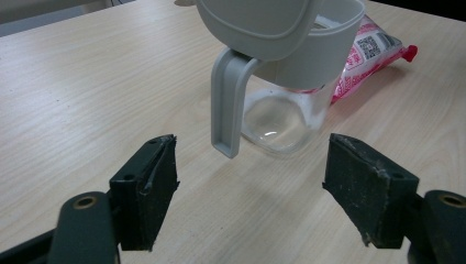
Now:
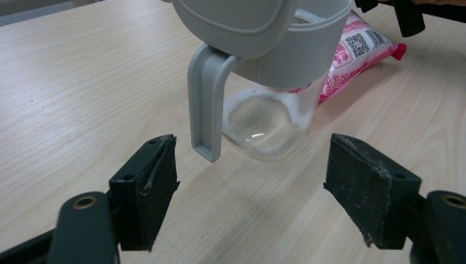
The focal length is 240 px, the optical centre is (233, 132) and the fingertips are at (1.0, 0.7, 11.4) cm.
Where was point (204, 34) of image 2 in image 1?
[228, 39]
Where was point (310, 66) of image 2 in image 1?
[325, 68]
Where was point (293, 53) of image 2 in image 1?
[311, 56]
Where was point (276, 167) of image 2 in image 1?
[290, 164]
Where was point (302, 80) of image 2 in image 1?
[317, 82]
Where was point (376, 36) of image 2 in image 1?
[387, 38]
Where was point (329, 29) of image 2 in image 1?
[344, 33]
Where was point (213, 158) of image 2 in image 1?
[232, 155]
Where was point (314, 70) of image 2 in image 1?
[329, 73]
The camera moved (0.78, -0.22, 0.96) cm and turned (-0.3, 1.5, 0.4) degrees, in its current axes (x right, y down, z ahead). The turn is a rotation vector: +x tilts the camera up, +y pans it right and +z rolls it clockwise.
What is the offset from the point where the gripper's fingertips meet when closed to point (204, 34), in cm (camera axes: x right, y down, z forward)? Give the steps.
Same point in image 1: (228, 39)
Lens distortion: small
Without the rotation = (228, 39) rotated by (0.3, -1.5, -0.4) degrees = (221, 38)
Shift in x = 221 - 204 = 17 px
Pixels from centre = 221 - 233 = -12 px
Depth = (focal length * move right - pixels from centre * move ahead) / shift = (240 * 0.78 - (-12) * 0.96) / 17 = (187.2 - (-11.52)) / 17 = 198.72 / 17 = 11.7 cm
Right of the camera = (x - centre x) * depth / focal length = (204 - 233) * 11.7 / 240 = -1.4 cm
Down from the camera = (y - centre y) * depth / focal length = (34 - 132) * 11.7 / 240 = -4.8 cm
From the fingertips = (right, down, depth) - fingertips = (-1.4, -4.8, 11.7) - (1.0, 0.7, 11.4) = (-2.4, -5.5, 0.3) cm
Would the fingertips close on that exact spot? no
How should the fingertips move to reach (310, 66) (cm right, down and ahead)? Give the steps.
Same point in image 1: (325, 68)
Lens distortion: small
Without the rotation = (325, 68) rotated by (0.3, -1.5, -0.4) degrees = (318, 67)
Shift in x = 318 - 310 = 8 px, too small to triangulate
Depth ~ 13.3 cm
Right of the camera = (x - centre x) * depth / focal length = (310 - 233) * 13.3 / 240 = 4.3 cm
Down from the camera = (y - centre y) * depth / focal length = (66 - 132) * 13.3 / 240 = -3.7 cm
From the fingertips = (right, down, depth) - fingertips = (4.3, -3.7, 13.3) - (1.0, 0.7, 11.4) = (3.3, -4.4, 1.9) cm
Would the fingertips close on that exact spot? no
